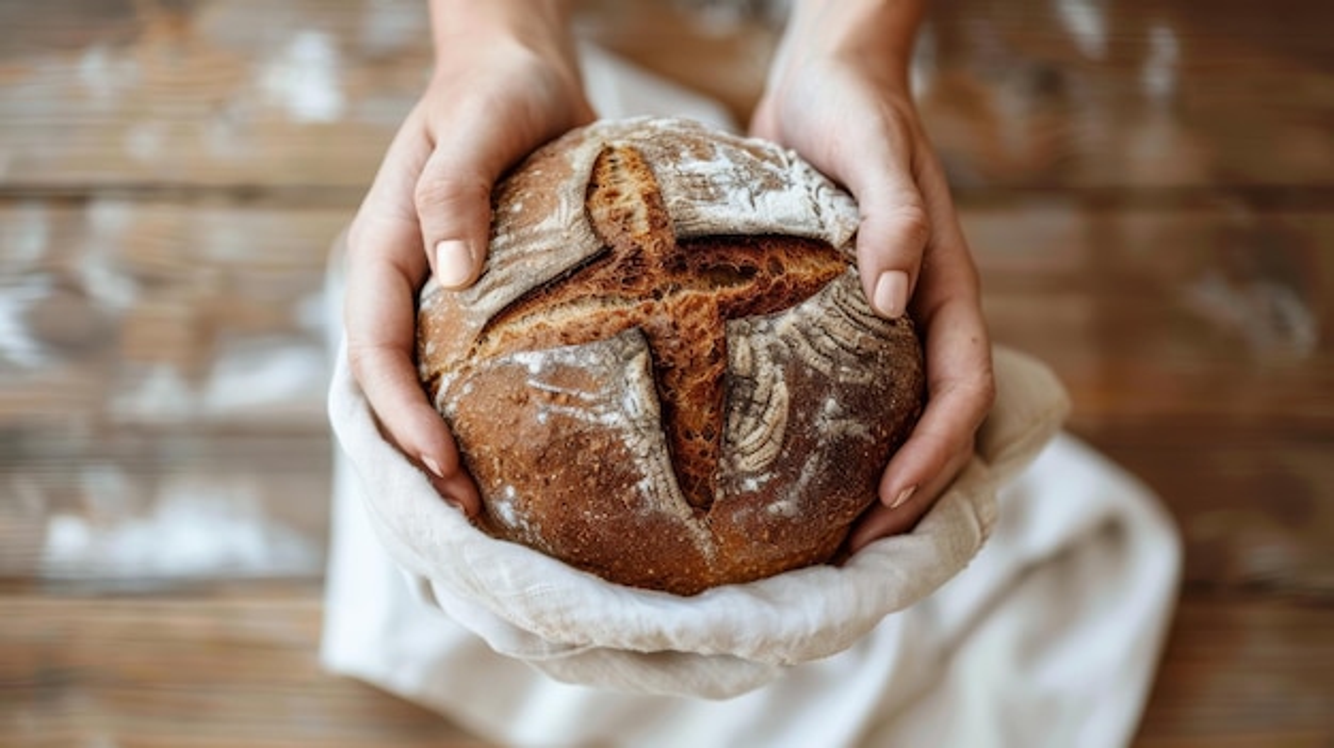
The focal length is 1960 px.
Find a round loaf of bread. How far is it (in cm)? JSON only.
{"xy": [670, 359], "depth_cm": 73.6}
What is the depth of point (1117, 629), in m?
1.015
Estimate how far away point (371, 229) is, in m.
0.800
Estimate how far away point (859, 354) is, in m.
0.753
